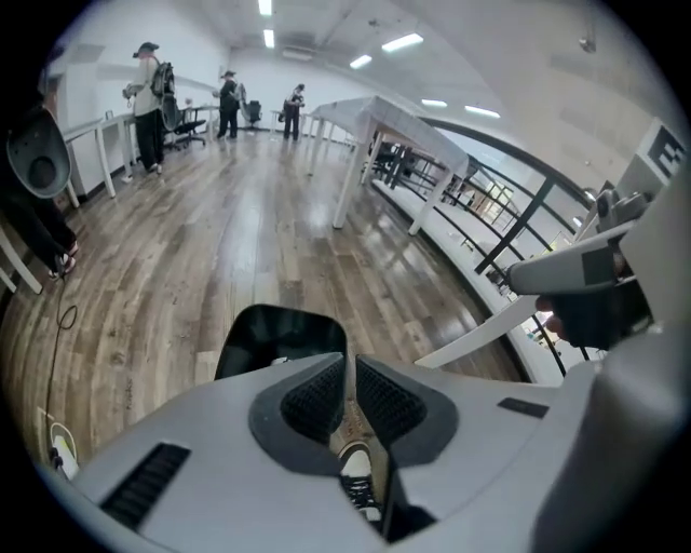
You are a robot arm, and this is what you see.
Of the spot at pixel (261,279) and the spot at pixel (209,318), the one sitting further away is the spot at pixel (261,279).
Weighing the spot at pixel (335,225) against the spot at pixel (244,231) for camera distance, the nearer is the spot at pixel (244,231).
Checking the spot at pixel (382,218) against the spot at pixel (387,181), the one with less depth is the spot at pixel (382,218).
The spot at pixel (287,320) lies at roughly 32.8 cm from the camera.
